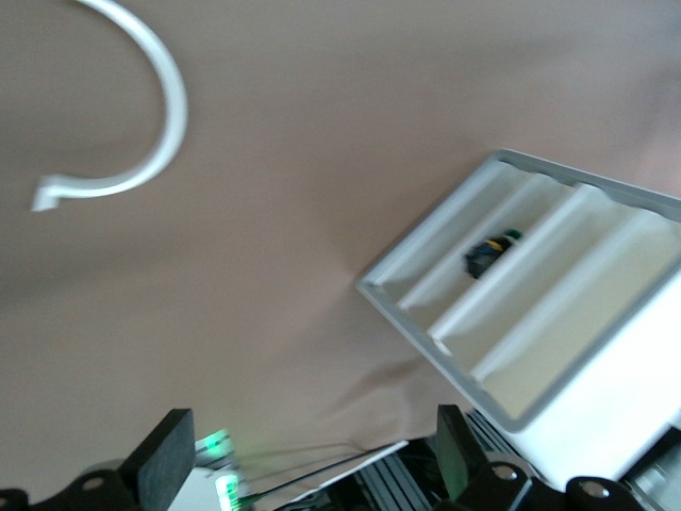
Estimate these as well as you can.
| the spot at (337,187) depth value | 49.5 centimeters |
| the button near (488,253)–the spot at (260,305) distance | 29.3 centimeters |
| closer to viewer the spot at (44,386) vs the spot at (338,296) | the spot at (44,386) |
